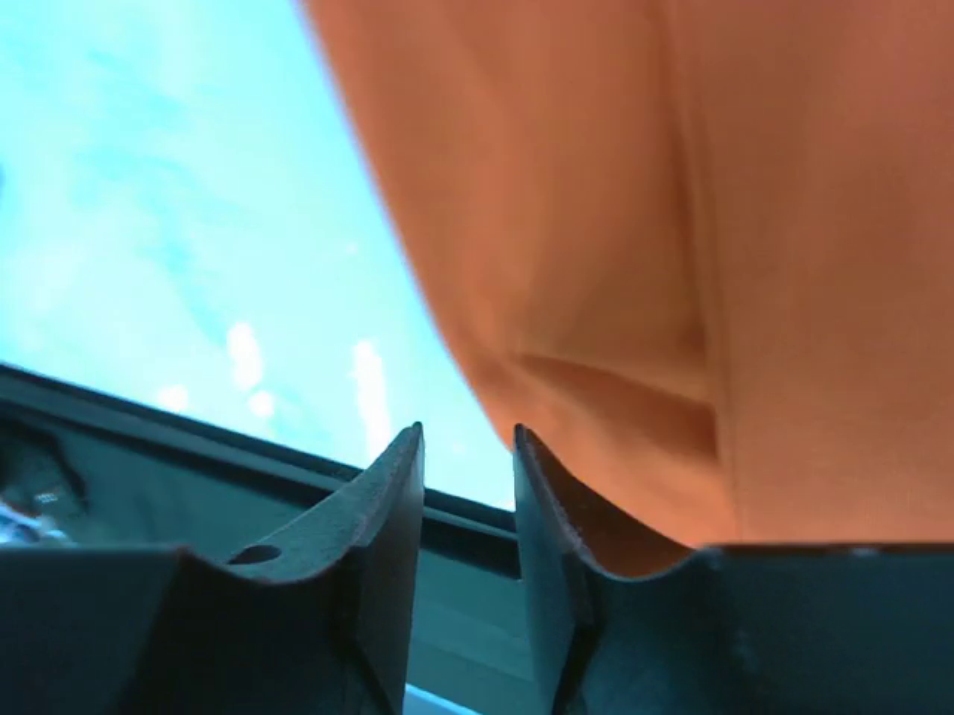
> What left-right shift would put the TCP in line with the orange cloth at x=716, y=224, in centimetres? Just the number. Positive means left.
-5.4
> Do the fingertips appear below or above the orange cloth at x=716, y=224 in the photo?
below
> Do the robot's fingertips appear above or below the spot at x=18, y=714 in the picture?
above
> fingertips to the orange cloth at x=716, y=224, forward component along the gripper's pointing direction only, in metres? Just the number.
0.022
